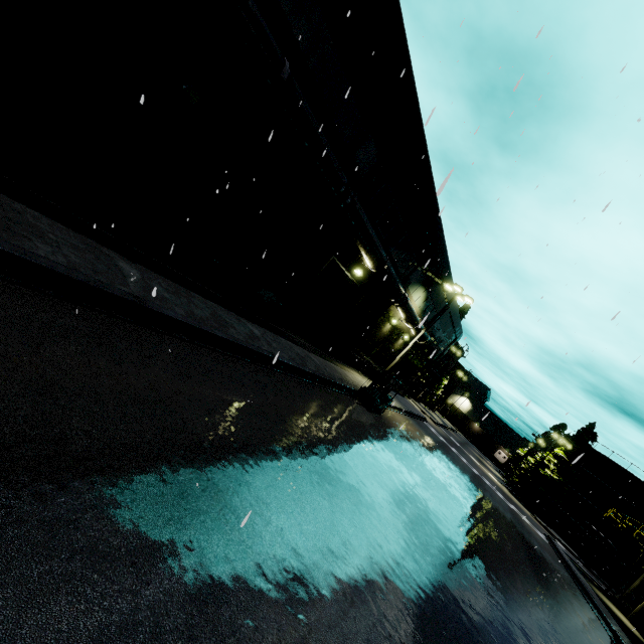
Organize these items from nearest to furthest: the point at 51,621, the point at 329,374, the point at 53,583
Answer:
the point at 51,621 → the point at 53,583 → the point at 329,374

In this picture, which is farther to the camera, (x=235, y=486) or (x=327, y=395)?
(x=327, y=395)

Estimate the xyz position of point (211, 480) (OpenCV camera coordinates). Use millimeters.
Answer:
(-1502, 2161, 4391)

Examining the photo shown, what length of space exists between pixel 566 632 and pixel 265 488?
42.7 ft

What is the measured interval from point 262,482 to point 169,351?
3.16m

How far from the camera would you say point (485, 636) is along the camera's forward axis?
6.44m

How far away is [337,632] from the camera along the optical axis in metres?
3.86

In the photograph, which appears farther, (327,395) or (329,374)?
(329,374)

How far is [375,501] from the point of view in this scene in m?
7.93

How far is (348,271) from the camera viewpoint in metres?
17.4

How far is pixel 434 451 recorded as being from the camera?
22922mm

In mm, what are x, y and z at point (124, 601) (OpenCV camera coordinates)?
(-1583, 2236, 2578)

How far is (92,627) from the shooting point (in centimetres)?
231

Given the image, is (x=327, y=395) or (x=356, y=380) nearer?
(x=327, y=395)

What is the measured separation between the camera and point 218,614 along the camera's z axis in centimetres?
303

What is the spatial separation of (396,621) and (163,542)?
390 cm

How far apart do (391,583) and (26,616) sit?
17.4 feet

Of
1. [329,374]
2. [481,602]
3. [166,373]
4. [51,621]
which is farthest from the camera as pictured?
[329,374]

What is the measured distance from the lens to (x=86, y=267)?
6.17 m

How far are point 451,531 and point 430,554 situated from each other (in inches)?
133

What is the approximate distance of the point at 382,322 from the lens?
24.1 m

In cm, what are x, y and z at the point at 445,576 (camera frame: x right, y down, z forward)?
(282, 581, 736)

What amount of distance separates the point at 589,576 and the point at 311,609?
3906 cm
